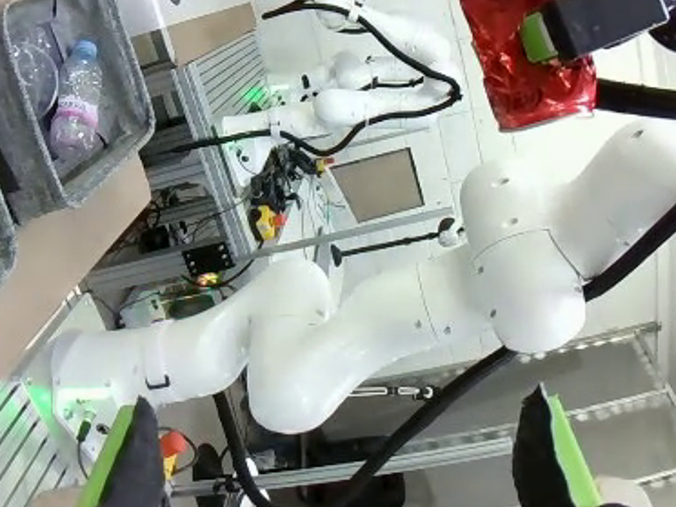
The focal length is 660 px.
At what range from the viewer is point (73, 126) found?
0.718 metres

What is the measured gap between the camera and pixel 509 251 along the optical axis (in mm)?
680

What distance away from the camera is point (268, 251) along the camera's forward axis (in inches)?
77.91

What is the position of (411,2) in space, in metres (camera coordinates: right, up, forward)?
(0.384, 1.271, 3.180)

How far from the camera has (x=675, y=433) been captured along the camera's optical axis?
3194 mm

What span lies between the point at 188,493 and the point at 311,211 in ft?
5.536

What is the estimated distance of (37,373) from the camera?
0.834 meters

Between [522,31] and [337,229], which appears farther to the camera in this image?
[337,229]

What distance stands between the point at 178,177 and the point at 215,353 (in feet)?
3.758

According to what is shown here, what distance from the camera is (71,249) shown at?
744 mm

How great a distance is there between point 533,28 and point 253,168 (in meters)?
1.729

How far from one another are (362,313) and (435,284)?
0.299 feet

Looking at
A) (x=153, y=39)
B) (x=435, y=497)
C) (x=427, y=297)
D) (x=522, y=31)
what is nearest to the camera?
(x=522, y=31)

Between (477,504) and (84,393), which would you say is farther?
(477,504)

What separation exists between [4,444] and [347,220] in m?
2.445

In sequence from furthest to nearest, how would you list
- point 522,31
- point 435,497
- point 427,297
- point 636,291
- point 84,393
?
1. point 636,291
2. point 435,497
3. point 84,393
4. point 427,297
5. point 522,31

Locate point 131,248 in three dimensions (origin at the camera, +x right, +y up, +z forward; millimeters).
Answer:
(-708, 18, 2194)

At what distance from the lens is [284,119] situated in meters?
1.881

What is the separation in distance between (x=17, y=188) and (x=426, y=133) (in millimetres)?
3017

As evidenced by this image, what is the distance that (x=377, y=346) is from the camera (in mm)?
768

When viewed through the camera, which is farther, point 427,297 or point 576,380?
point 576,380

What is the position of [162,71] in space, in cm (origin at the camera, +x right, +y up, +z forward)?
(-48.4, 50.6, 174.2)

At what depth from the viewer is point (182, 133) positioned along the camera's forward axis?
2002mm
